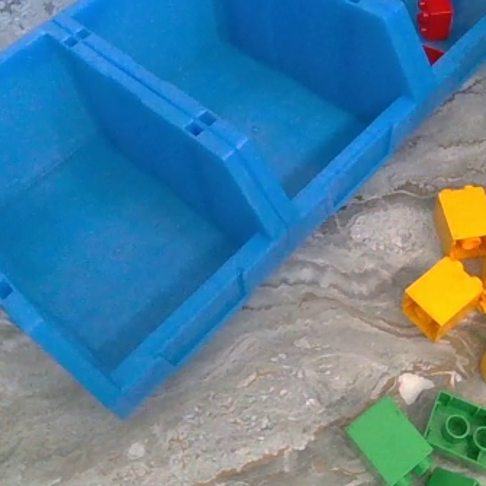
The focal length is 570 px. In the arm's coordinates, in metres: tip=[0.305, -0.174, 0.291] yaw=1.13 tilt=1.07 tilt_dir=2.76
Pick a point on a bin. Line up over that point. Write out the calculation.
Bin: pixel (251, 192)
Going straight down, the gripper lands: below the picture
Gap right in the picture ~ -0.032 m
Gap up in the picture ~ 0.186 m
Picture right, in the arm's axes = (cos(yaw), sin(yaw)) = (cos(1.13), sin(1.13)) = (0.427, 0.904)
Picture up, in the arm's axes = (-sin(yaw), cos(yaw)) = (-0.904, 0.427)
Move = gap right * picture right + gap up * picture up = -0.032 * (0.427, 0.904) + 0.186 * (-0.904, 0.427) = (-0.182, 0.050) m
Target = tip + move = (0.305, -0.174) + (-0.182, 0.050) = (0.123, -0.124) m
Length of the move = sqrt((-0.182)**2 + 0.050**2) = 0.189 m
Lined up already (within 0.02 m)? 0.189 >= 0.02, so no
